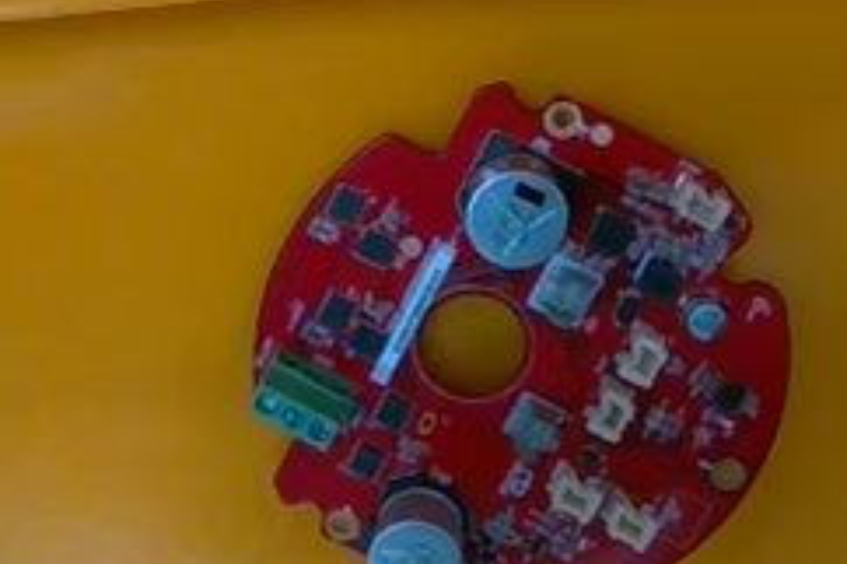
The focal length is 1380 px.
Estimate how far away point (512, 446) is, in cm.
24.3
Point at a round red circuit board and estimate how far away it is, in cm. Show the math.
Location: (642, 397)
Endpoints: (341, 543), (700, 169)
Size in pixels = √((700 - 341)² + (543 - 169)²) = 518 px
Physical size ≈ 9.3 cm
Depth = focal length · physical size / size in pixels = 1380 · 9.3 / 518 = 24.8 cm
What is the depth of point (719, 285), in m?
0.232
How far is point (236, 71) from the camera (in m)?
0.234
